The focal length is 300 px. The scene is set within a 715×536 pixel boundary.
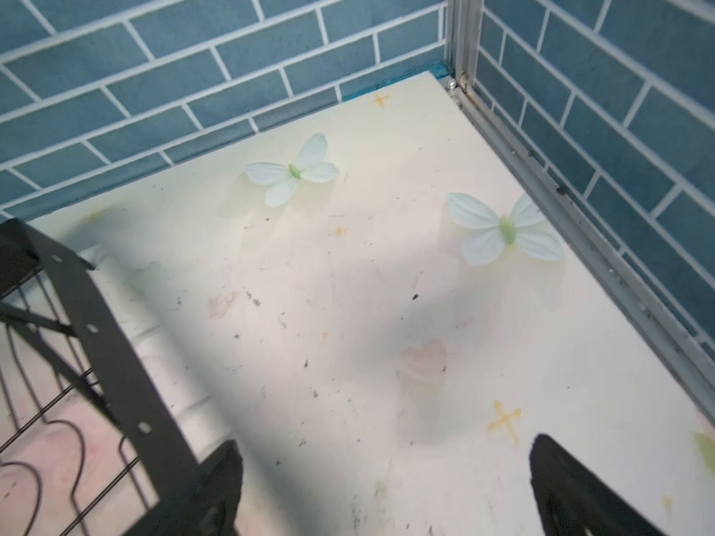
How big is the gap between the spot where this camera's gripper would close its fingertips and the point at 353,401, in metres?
0.14

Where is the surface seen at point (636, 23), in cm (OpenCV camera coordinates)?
(19.9, -16.4, 20.7)

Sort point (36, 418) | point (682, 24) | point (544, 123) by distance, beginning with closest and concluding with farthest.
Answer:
point (682, 24) < point (36, 418) < point (544, 123)

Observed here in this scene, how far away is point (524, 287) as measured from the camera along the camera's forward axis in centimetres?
23.8

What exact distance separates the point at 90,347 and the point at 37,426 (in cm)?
12.0

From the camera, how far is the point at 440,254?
10.62 inches

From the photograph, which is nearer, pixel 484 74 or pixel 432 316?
pixel 432 316

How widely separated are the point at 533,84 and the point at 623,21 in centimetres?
11.1

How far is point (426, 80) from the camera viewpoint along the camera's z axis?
397 millimetres

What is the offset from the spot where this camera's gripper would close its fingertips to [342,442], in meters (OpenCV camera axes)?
(-0.017, 0.063, 0.122)

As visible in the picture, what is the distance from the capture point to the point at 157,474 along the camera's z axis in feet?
0.57

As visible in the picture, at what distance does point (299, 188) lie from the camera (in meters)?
0.35

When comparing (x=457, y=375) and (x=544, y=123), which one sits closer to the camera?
(x=457, y=375)

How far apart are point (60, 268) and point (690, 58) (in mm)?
493

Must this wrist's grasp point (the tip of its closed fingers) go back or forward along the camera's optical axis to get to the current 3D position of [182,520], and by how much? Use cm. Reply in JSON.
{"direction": "back", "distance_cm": 2.4}

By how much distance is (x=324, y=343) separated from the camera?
0.832 feet

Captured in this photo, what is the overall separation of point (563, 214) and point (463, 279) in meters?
0.16

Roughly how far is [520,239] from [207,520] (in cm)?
27.2

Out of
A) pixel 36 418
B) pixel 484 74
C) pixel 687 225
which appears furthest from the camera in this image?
pixel 484 74

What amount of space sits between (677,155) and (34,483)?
0.53 metres

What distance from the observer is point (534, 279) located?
0.787 feet

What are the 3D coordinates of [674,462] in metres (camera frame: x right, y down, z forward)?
(0.197, 0.113, 0.166)

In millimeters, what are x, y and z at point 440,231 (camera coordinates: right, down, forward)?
(80, -31, 282)

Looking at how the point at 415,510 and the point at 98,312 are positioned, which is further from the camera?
the point at 98,312

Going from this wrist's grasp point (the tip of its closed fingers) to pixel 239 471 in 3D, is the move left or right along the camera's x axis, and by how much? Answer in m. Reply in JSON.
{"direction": "left", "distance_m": 0.042}

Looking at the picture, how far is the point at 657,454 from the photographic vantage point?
0.557 ft

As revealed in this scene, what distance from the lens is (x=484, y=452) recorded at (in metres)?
0.19
